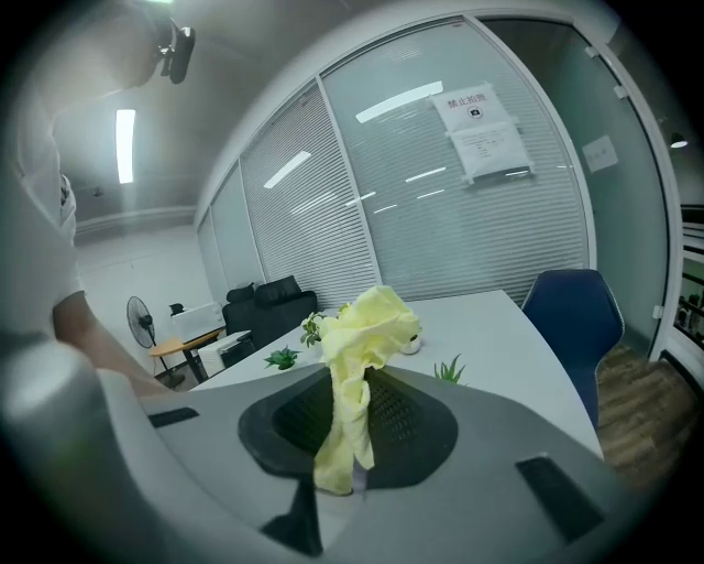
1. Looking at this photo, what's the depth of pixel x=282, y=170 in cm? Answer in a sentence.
The depth is 110.4 cm.
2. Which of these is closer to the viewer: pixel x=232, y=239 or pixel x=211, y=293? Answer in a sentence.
That would be pixel x=232, y=239.
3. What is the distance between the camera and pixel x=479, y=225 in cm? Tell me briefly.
Looks like 61.7 cm.
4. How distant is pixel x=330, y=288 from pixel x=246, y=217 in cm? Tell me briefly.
Around 118.0 cm.
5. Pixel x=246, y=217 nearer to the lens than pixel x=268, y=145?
No.
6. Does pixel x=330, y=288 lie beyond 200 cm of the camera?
No.
